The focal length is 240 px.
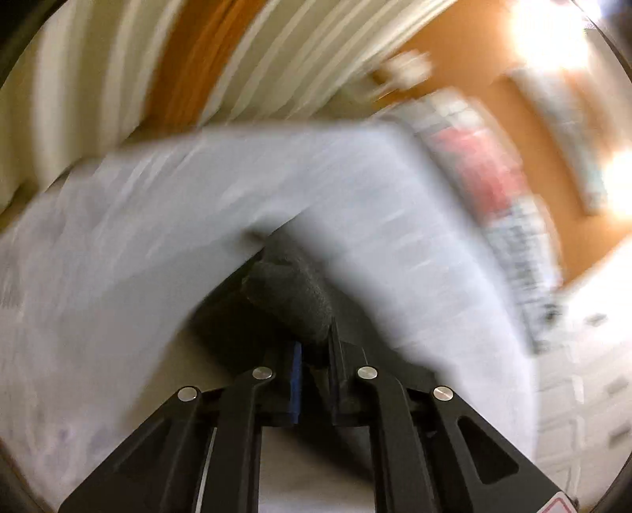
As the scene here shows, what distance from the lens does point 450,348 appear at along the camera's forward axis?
0.39 metres

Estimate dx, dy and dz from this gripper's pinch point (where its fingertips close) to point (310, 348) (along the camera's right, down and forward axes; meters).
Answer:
(-0.002, 0.002, -0.029)

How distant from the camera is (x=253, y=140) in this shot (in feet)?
1.08

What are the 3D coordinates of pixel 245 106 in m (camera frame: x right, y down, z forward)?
(-0.361, -0.800, 1.017)

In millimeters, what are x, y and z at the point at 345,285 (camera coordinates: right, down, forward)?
(34, 25, 288)

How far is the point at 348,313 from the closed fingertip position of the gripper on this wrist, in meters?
0.14

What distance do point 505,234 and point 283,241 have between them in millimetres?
1427

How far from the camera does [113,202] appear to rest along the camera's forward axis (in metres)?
0.17

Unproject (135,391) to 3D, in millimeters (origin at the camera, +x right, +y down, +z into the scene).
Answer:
(-125, 88, 117)

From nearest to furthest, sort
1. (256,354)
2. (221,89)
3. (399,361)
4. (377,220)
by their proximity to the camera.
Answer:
(256,354)
(399,361)
(377,220)
(221,89)

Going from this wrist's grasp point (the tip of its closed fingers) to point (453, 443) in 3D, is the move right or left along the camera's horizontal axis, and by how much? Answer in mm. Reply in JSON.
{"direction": "right", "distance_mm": 35}

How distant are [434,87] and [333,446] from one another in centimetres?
217.7

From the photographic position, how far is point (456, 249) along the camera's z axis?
0.68 m

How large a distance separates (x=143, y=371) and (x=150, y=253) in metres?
0.10

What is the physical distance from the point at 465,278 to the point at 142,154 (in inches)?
30.05

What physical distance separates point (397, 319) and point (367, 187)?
0.27m

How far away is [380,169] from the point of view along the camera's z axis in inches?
22.55

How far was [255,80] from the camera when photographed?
876 millimetres

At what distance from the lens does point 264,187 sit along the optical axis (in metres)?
0.29

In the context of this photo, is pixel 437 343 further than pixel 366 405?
Yes

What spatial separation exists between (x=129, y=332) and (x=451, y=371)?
45.9cm

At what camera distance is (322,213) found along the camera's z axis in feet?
1.09

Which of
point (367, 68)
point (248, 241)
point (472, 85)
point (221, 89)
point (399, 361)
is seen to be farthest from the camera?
point (367, 68)

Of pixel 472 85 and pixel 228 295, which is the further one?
pixel 472 85

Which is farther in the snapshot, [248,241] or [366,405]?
[248,241]

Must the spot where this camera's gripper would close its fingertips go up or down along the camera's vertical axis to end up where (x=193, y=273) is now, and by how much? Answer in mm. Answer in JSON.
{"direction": "up", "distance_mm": 27}

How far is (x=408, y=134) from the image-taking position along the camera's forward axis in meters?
1.07
